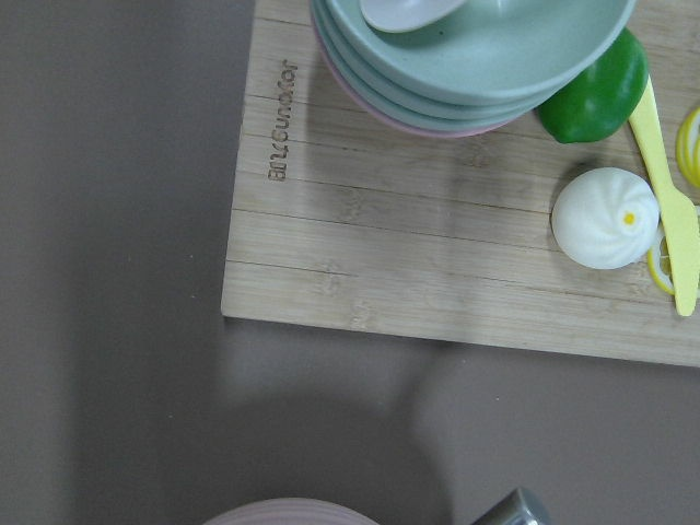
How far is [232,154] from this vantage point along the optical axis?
0.307 meters

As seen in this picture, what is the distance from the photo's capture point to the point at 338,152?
30.0cm

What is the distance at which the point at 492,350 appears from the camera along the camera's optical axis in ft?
1.065

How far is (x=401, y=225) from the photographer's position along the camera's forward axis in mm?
306

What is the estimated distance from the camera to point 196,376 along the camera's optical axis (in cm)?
31.3

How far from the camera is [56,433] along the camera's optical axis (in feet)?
1.013

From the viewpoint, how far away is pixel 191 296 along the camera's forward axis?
31.0cm

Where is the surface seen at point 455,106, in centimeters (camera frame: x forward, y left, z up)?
(21.1, -4.3, 6.4)

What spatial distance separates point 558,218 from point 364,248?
116mm

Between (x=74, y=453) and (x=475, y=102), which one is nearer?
(x=475, y=102)

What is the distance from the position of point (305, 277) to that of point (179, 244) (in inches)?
3.13

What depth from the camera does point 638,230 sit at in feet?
0.937

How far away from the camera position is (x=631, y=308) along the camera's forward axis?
1.058 ft

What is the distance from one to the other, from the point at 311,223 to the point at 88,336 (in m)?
0.152

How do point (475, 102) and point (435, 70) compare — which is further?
point (435, 70)

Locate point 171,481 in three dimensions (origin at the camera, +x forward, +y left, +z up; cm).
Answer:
(31.5, 11.2, -13.8)

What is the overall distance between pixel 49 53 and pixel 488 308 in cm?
30.5

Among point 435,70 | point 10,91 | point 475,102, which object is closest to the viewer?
point 475,102

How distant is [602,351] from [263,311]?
8.49 inches

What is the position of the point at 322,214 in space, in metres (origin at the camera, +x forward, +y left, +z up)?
(0.302, 0.017, 0.027)

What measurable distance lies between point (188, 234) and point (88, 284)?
0.068 metres

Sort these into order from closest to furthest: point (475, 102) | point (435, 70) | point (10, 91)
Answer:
point (475, 102) < point (435, 70) < point (10, 91)

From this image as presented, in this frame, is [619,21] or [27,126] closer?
[619,21]
